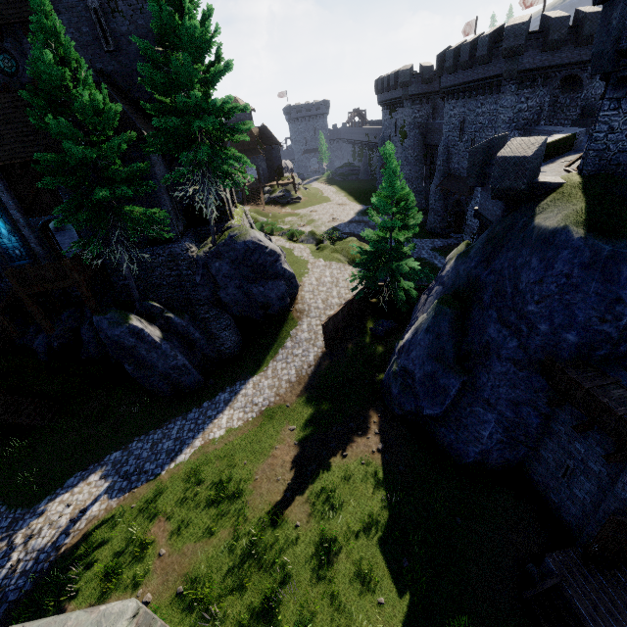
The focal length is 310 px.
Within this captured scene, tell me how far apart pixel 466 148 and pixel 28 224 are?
35322mm

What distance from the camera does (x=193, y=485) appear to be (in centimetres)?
1471

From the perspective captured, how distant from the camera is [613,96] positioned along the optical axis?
10.1 meters

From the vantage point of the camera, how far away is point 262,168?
185 feet

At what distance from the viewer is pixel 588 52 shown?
23.2 meters

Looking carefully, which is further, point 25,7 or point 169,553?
point 25,7

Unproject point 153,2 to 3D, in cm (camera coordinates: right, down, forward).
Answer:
(-608, -1180, 1189)

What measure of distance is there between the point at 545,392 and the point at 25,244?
1077 inches

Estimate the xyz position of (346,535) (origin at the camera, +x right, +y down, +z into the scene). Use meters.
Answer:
(1.25, 8.47, 11.96)

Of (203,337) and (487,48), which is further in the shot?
(487,48)

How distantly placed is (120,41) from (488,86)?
2650 cm

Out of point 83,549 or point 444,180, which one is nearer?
point 83,549

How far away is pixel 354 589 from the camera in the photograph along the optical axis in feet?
34.7

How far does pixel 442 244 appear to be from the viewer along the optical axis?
34.1 metres

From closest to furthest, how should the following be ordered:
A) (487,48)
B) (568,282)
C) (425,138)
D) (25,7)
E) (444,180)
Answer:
(568,282) < (25,7) < (487,48) < (444,180) < (425,138)

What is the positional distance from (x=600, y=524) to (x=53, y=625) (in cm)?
1362

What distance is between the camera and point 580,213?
33.9 feet

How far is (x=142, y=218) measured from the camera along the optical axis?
15.2m

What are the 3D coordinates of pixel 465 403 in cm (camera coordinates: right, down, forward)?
(649, 382, 1336)

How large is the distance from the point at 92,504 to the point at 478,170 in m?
24.6

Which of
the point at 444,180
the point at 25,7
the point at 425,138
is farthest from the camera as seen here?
the point at 425,138

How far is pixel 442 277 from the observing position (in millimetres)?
16250

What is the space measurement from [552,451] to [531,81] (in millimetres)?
27268
